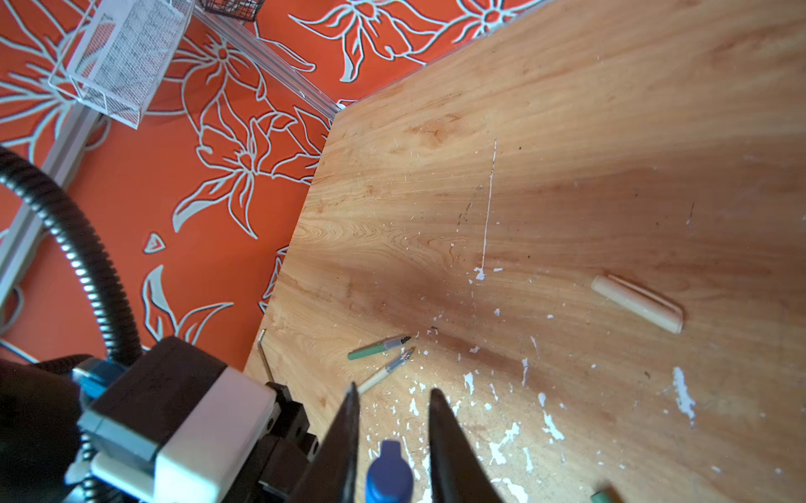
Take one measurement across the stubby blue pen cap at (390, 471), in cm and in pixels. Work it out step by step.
Actual size ~ 1.1 cm
Endpoints: (367, 471), (411, 471)
Apparent size = 411 - 367 = 44 px
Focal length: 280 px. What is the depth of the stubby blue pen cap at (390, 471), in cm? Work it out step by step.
Distance = focal length * actual size / apparent size = 280 * 1.1 / 44 = 7.0 cm
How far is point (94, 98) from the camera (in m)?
0.509
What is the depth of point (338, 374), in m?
0.438
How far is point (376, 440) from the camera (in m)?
0.349
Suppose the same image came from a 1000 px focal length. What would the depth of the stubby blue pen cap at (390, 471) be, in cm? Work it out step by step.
Distance = focal length * actual size / apparent size = 1000 * 1.1 / 44 = 25.0 cm
